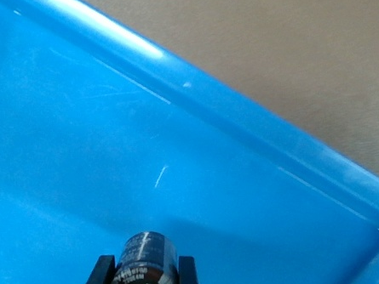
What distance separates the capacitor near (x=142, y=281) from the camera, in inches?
Along the camera's viewing axis, the capacitor near (x=142, y=281) is 5.0 inches out.

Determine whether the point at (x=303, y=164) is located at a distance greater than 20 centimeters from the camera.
No

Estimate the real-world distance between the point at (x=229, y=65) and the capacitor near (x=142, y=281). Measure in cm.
The estimated distance from the capacitor near (x=142, y=281) to the point at (x=229, y=65) is 12.5 centimeters.

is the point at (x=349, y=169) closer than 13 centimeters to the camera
No

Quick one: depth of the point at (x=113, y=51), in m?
The distance from the camera to the point at (x=113, y=51) is 0.159 meters.

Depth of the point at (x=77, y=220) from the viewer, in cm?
Looking through the camera, the point at (x=77, y=220) is about 21.2 centimeters away.

